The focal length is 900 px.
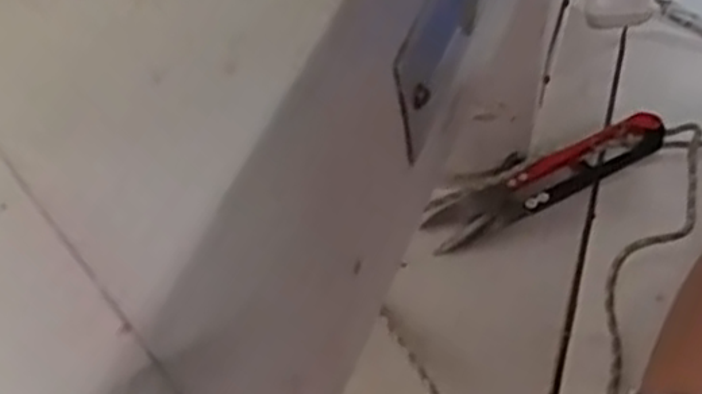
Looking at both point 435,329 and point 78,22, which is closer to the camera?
point 78,22

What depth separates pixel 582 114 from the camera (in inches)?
16.30

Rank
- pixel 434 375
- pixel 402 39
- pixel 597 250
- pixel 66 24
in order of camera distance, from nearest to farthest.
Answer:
pixel 66 24, pixel 402 39, pixel 434 375, pixel 597 250

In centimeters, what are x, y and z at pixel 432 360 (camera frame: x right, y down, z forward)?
(3.0, 6.0, 33.0)

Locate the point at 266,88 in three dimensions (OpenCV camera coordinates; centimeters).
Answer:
(-1.0, -1.3, 11.0)

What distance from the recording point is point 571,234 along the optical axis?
0.36 m

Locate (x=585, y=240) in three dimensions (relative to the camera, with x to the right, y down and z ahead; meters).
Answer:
(0.094, 0.018, 0.366)

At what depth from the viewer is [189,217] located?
0.10 m

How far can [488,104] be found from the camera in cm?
34.2

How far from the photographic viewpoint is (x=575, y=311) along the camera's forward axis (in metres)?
0.34

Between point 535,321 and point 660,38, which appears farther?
point 660,38

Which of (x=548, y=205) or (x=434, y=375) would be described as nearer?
(x=434, y=375)

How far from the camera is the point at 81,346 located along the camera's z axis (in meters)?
0.09

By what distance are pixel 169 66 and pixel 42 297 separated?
0.03 meters

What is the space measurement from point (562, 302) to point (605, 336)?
0.02 m

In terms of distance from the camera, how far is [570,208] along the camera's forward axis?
0.37m

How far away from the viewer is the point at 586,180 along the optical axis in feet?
1.21

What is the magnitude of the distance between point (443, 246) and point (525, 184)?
45 millimetres

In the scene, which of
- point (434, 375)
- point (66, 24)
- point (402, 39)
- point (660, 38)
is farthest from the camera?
point (660, 38)

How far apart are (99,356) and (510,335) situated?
26.4cm

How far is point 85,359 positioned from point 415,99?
0.08 m

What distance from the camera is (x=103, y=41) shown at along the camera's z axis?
0.11m

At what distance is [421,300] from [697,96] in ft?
0.55
